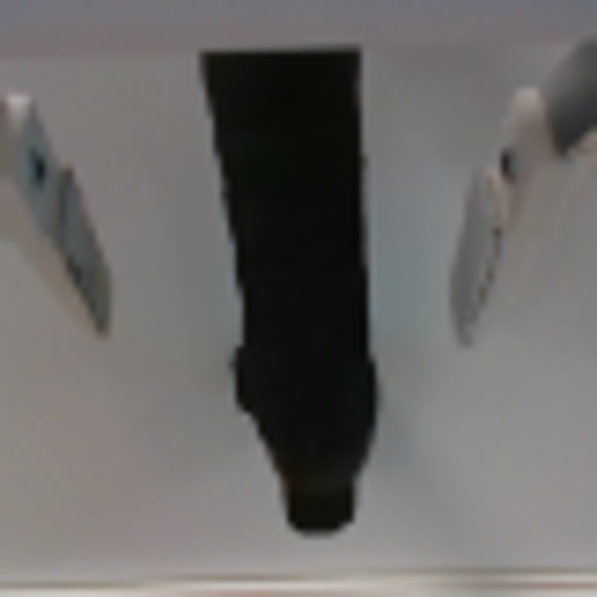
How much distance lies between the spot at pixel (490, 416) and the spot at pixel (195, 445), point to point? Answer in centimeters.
11.1 centimeters
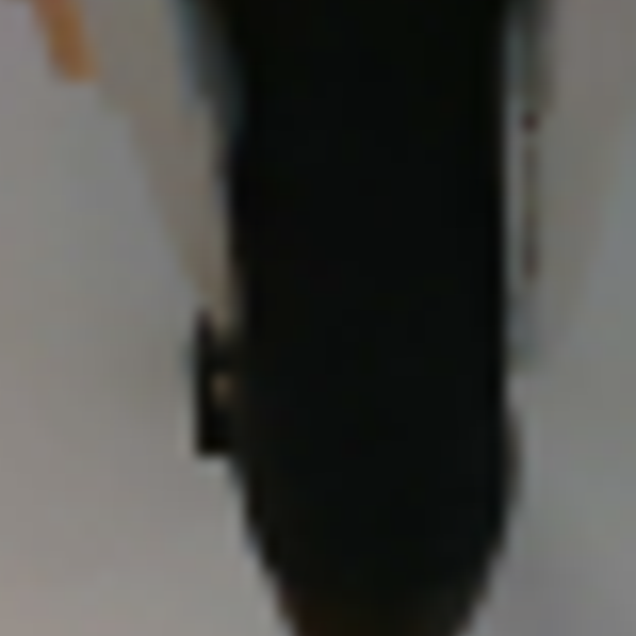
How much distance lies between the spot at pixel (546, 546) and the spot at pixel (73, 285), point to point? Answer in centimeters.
10.1 centimeters
